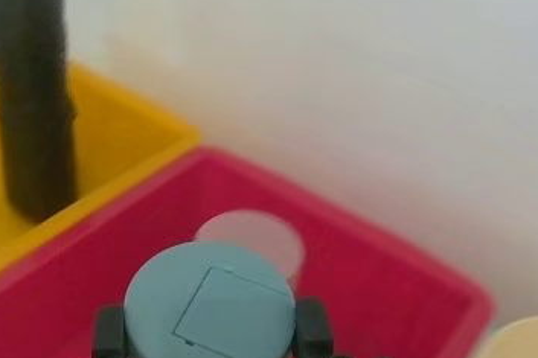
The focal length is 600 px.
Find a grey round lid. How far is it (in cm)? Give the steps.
Position in the image: (209, 305)
Edge pixels: (127, 329), (291, 329)
Apparent size = 291 − 127 = 164 px
Real size ≈ 4.4 cm
Distance = focal length × real size ÷ apparent size = 600 × 4.4 ÷ 164 = 16.1 cm
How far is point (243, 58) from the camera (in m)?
0.377
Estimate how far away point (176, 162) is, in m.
0.337
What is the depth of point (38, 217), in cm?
37.2
